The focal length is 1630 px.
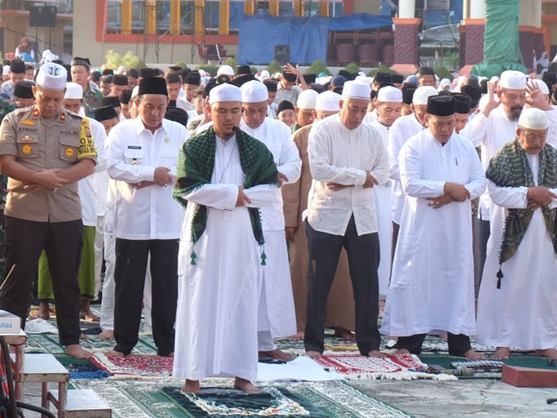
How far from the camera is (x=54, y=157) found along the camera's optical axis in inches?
391

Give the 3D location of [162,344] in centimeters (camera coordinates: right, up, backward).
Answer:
(-74, -86, -1038)

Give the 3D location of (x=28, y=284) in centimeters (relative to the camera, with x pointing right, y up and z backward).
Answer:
(-152, -46, -993)

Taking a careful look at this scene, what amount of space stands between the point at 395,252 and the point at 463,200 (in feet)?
2.28

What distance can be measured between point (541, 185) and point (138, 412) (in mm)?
3709

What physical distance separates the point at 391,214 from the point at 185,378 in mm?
4316

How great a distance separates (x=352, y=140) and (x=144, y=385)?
2.46 m

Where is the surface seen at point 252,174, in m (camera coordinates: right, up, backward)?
(-0.14, 0.19, -9.01)

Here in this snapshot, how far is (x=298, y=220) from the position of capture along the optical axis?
1194 cm

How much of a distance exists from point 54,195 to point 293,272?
2500 millimetres

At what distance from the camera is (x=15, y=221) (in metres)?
9.87

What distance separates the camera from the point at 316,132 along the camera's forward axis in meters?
10.7

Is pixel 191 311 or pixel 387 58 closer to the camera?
pixel 191 311

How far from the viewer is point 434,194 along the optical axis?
10.7m

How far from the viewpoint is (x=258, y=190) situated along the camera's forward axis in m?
8.92

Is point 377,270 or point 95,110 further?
point 95,110

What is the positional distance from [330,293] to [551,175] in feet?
6.39

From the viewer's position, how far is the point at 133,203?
10.4m

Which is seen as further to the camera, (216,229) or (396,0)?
(396,0)

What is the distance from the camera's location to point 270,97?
1713 centimetres

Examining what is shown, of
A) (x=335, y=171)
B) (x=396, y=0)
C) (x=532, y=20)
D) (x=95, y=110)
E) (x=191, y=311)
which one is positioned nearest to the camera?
(x=191, y=311)

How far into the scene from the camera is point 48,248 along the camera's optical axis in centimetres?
1001

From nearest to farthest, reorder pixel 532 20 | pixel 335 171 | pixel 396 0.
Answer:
pixel 335 171
pixel 532 20
pixel 396 0
